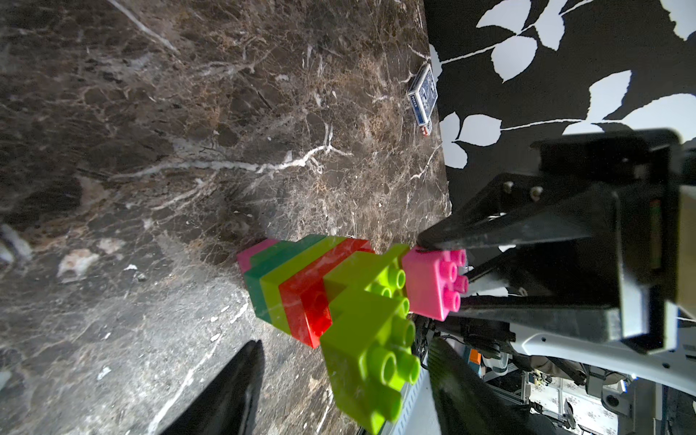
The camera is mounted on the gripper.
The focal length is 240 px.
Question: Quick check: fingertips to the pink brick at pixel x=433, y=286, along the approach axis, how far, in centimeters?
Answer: 3.2 centimeters

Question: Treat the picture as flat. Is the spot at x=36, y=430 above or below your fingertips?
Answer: Below

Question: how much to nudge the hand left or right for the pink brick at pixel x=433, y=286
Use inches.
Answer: Right by 1.8 inches

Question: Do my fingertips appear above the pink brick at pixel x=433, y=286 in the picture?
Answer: No

